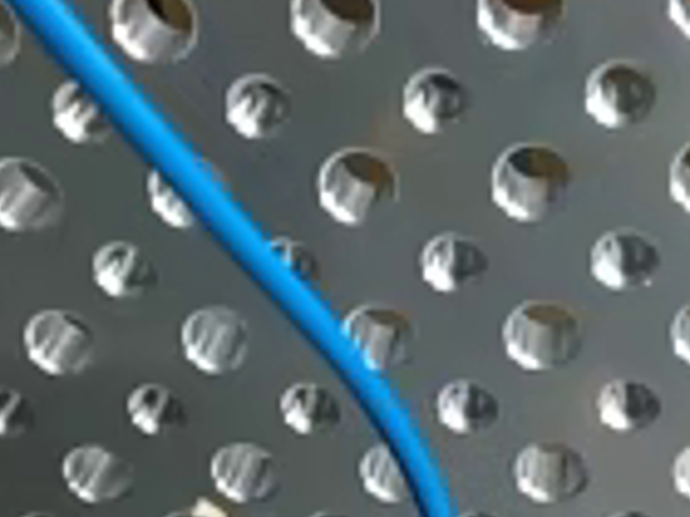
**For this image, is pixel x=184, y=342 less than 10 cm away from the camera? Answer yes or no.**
No

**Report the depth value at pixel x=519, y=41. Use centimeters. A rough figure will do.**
16 cm

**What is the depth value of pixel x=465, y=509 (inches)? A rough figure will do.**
8 in

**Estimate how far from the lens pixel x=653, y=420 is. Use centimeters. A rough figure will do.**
18 cm

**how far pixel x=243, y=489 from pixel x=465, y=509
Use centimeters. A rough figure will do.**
3 cm

